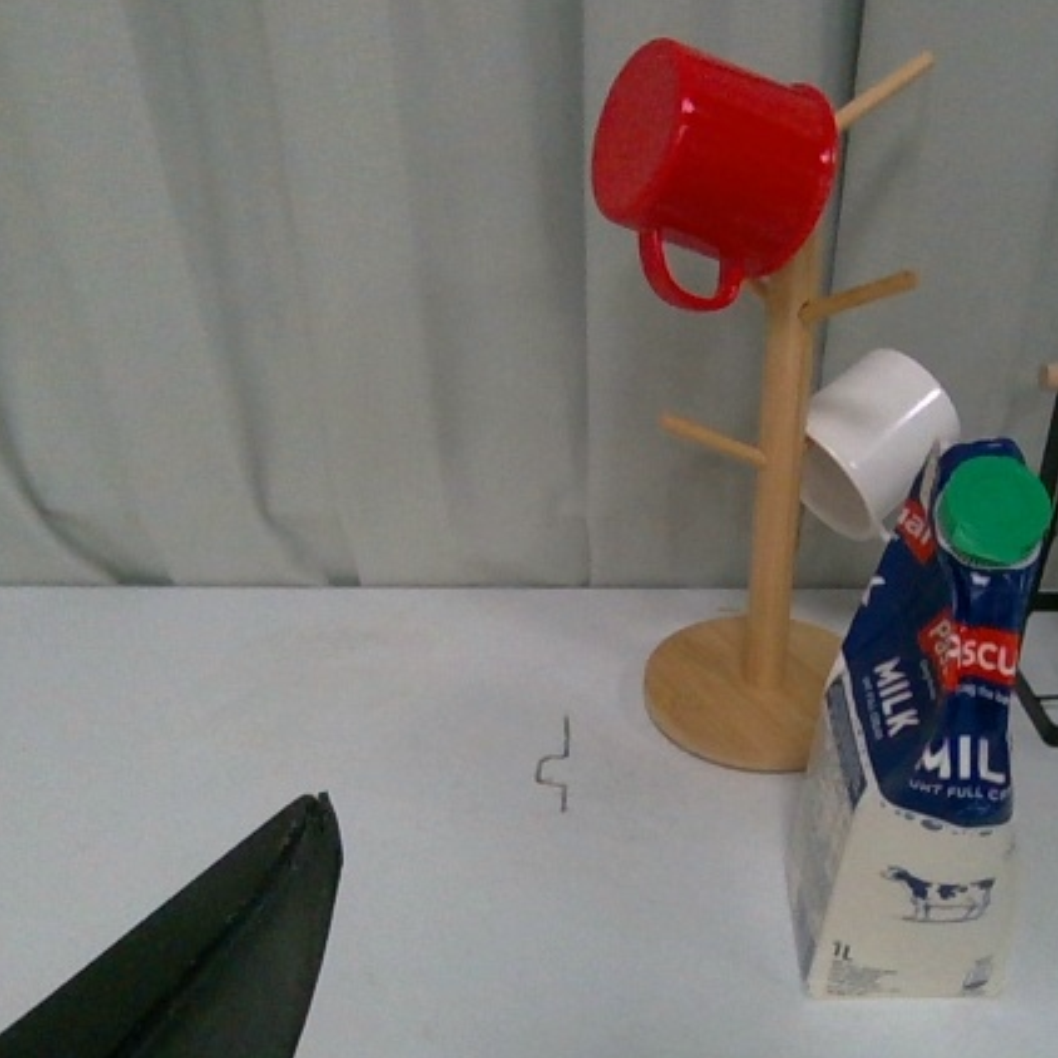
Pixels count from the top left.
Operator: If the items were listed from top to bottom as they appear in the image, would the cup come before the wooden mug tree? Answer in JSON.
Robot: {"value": "yes"}
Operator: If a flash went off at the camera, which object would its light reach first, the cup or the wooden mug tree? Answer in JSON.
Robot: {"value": "the cup"}
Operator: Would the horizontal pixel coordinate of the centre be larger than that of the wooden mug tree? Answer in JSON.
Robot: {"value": "no"}
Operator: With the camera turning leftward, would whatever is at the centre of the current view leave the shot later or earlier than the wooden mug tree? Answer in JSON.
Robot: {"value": "later"}
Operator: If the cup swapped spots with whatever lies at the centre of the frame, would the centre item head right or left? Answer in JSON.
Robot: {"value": "right"}
